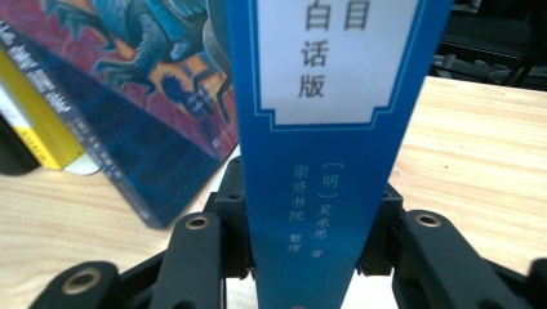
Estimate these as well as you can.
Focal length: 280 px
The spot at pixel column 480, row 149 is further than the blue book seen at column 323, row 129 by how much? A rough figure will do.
187 millimetres
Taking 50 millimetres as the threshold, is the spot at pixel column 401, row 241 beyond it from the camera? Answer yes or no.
Yes
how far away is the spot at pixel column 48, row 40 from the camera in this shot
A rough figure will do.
114 millimetres
